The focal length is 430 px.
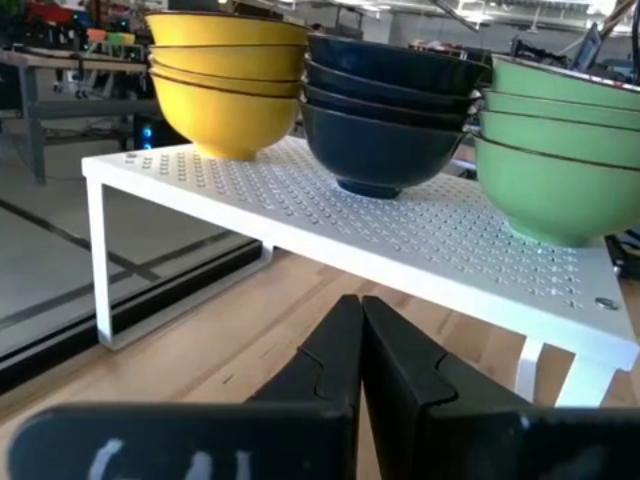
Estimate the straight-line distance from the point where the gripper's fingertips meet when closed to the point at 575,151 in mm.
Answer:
176

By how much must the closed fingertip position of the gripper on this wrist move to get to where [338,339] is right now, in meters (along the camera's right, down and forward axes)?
(-0.009, -0.002, -0.030)

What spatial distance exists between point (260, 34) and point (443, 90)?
0.123 metres

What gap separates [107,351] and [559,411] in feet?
1.214

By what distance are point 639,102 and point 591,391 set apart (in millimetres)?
137

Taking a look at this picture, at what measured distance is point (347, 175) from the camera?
295 mm

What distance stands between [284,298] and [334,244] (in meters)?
0.249

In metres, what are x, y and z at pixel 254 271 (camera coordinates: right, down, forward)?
(-0.076, 0.036, 0.502)

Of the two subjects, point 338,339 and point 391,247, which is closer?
point 338,339

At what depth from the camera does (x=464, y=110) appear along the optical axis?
26.2 cm

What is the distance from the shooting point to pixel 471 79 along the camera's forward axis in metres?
0.251

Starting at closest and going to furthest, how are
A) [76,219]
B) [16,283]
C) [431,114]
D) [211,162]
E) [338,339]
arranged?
[338,339] < [431,114] < [211,162] < [16,283] < [76,219]

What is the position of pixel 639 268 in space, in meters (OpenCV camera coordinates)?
(0.506, 0.045, 0.669)

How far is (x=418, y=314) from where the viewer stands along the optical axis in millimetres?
465

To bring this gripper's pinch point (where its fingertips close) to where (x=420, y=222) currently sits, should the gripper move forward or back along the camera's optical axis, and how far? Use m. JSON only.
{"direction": "forward", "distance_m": 0.156}

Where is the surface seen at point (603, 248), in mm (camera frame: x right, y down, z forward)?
(182, 6, 271)

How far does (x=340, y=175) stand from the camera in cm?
29.9

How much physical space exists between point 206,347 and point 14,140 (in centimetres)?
355.9

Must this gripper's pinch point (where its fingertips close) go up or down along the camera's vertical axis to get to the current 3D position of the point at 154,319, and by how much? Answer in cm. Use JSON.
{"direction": "down", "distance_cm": 5.2}

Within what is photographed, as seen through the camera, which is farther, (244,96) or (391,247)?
(244,96)

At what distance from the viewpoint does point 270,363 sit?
353 millimetres

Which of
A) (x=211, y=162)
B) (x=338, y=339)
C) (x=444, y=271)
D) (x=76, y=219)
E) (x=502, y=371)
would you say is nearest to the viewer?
(x=338, y=339)

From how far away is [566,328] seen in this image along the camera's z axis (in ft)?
0.569

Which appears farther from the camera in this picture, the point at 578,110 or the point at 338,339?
the point at 578,110

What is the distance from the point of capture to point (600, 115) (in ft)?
0.683

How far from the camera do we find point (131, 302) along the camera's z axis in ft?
1.278

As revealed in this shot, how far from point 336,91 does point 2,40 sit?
328.2 cm
